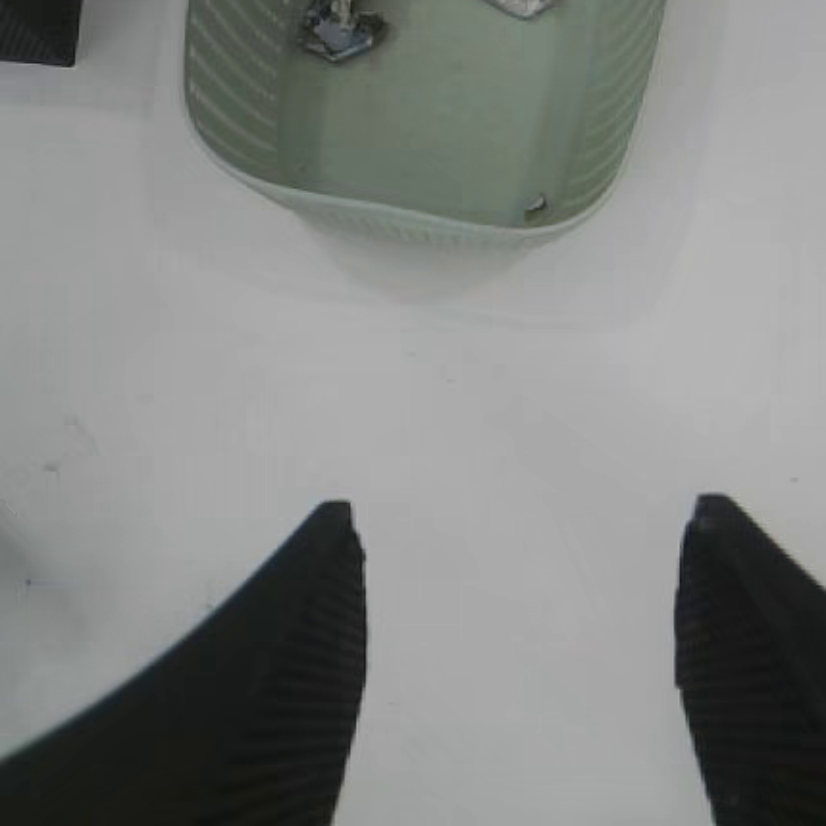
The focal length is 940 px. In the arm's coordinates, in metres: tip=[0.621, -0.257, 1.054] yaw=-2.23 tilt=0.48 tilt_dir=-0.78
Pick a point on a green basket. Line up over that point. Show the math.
Green basket: at (601, 116)
Going straight down, the gripper lands at: (467, 419)
Offset right in the image ≈ 0.056 m
Offset up in the image ≈ 0.124 m
Image right, in the arm's axes = (cos(yaw), sin(yaw)) = (cos(-2.23), sin(-2.23)) = (-0.612, -0.790)
Image up, in the arm's axes = (-sin(yaw), cos(yaw)) = (0.790, -0.612)
Move = offset right * image right + offset up * image up = 0.056 * (-0.612, -0.790) + 0.124 * (0.790, -0.612) = (0.064, -0.120) m
Goal = tip + move = (0.621, -0.257) + (0.064, -0.120) = (0.685, -0.377) m
Distance to move = sqrt(0.064^2 + (-0.120)^2) = 0.136 m
Lined up before the move (within 0.02 m)? 0.136 >= 0.02, so no
